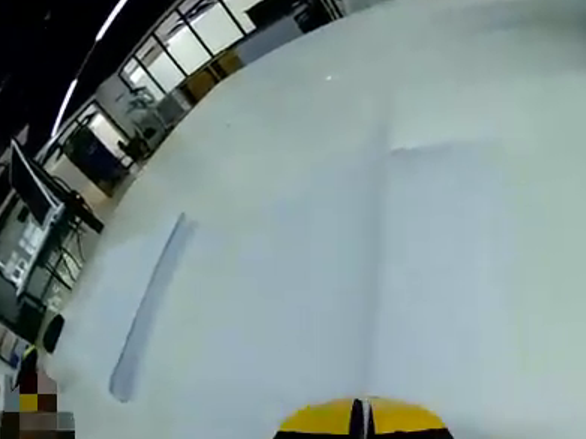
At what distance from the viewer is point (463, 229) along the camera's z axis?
0.502 ft

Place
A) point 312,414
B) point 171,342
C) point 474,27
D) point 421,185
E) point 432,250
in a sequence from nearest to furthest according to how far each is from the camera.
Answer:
point 312,414, point 432,250, point 421,185, point 171,342, point 474,27

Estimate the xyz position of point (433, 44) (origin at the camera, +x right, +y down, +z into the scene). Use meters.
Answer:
(0.176, -0.251, 0.357)

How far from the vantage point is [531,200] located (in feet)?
0.450

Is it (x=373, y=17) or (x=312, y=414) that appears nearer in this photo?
(x=312, y=414)

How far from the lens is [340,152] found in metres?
0.279

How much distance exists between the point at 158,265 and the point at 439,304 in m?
0.324

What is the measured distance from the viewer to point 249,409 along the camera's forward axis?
0.523 ft

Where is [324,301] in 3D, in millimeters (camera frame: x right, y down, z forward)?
(18, 48, 179)

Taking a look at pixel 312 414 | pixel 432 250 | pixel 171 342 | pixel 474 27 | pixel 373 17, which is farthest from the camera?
pixel 373 17

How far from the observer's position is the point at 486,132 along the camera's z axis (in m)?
0.192

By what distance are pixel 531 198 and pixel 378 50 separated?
40.3 centimetres

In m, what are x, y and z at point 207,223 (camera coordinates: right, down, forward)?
(-0.096, 0.003, 0.345)

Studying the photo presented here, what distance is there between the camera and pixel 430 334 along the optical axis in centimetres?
12.7

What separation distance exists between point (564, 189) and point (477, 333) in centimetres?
9.9

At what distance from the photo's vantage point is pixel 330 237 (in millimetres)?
212

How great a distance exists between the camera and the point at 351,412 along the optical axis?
0.289 ft

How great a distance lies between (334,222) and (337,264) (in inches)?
1.48

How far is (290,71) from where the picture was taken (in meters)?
0.645

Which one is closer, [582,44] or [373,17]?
[582,44]

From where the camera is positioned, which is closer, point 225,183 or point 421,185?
point 421,185

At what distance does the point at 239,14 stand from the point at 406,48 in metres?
5.836

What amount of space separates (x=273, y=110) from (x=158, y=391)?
420mm
